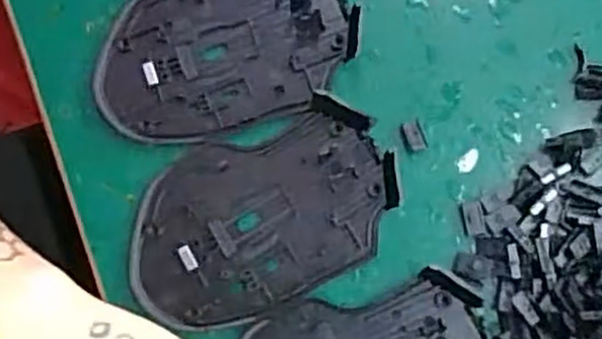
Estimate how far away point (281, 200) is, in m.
0.29
